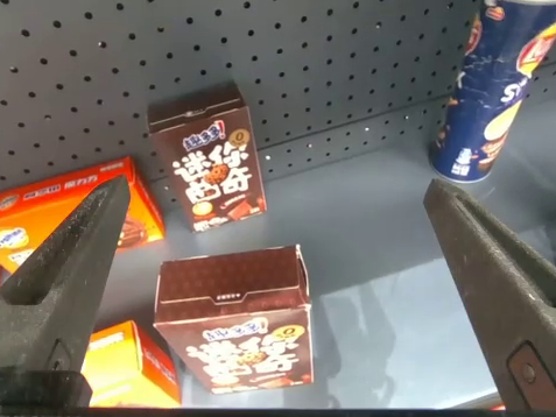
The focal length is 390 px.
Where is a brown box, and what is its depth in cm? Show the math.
Pixel: (236, 317)
Edges: (159, 332), (310, 313)
Size in pixels = √((310 − 159)² + (332 − 313)²) = 152 px
Real size ≈ 8.6 cm
Depth = focal length × real size ÷ size in pixels = 390 × 8.6 ÷ 152 = 22.1 cm
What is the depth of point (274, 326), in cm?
22.7
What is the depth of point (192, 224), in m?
0.44
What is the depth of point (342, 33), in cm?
36.4
